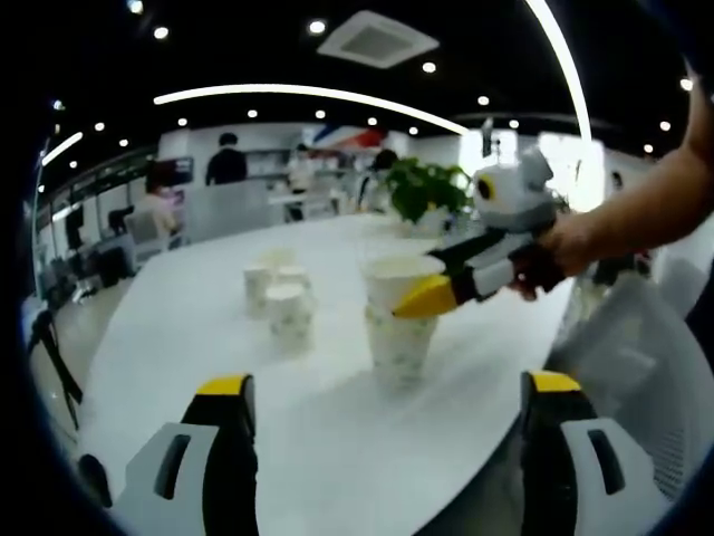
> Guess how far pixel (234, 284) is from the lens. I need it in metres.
0.480 m
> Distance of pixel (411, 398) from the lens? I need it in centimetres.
22.8 cm
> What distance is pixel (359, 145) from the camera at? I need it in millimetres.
5256 mm
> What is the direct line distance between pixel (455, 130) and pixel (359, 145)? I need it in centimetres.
243.1 cm
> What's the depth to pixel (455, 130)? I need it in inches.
192.8 in
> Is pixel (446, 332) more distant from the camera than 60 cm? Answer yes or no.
No
